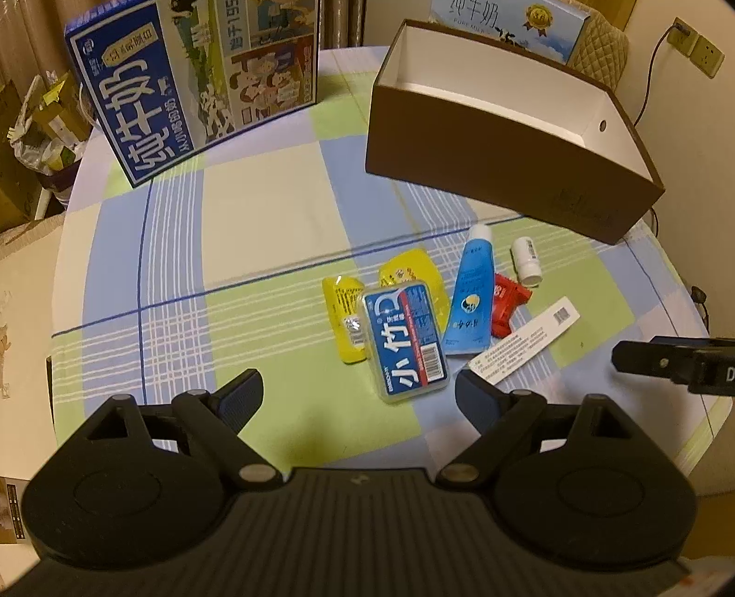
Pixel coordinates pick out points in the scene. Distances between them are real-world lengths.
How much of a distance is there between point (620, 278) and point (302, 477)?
45.6cm

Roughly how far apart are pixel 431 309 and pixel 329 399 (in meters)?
0.111

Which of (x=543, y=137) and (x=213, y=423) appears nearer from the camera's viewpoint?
(x=213, y=423)

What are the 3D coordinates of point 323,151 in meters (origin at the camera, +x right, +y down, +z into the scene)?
(-0.053, -0.179, 0.397)

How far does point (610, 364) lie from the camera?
0.999ft

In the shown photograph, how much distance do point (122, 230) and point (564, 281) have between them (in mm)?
511

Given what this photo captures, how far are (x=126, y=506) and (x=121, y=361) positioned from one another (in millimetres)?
293

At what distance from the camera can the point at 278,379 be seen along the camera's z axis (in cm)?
27.8

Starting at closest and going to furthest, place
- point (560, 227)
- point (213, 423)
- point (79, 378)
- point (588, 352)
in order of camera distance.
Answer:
1. point (213, 423)
2. point (79, 378)
3. point (588, 352)
4. point (560, 227)

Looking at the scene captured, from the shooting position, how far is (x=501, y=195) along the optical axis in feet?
1.208

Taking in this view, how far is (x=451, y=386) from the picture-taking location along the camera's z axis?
28.4cm

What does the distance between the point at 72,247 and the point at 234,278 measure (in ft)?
0.780

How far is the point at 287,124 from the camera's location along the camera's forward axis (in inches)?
16.41

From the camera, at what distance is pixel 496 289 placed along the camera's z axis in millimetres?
311

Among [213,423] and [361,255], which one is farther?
[361,255]

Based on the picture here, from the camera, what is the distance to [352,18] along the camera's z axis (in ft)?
3.610

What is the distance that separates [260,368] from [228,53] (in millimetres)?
335

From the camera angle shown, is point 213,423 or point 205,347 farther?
point 205,347

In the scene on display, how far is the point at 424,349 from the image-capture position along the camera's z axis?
258mm

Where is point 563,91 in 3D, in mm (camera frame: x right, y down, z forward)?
(311, -328, 413)

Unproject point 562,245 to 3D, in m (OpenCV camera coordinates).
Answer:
(0.236, -0.065, 0.372)

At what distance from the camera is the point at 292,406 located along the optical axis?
0.269 meters

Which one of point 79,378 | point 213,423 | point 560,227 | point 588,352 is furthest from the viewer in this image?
point 560,227
